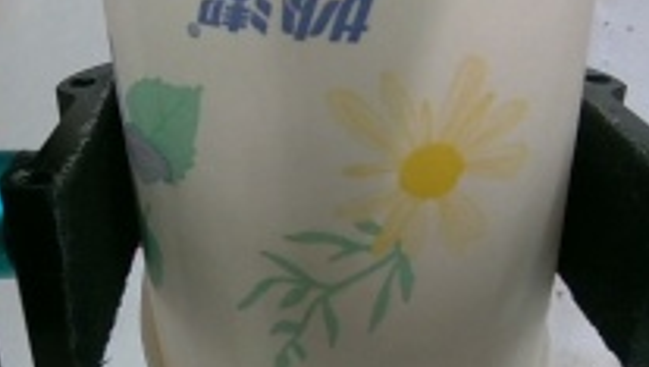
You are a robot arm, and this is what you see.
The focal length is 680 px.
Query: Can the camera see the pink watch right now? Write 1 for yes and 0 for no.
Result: 0
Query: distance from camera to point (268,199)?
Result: 7.6 centimetres.
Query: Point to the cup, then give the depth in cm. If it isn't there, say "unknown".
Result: (352,133), 7.2 centimetres
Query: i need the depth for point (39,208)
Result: 7.1 centimetres.
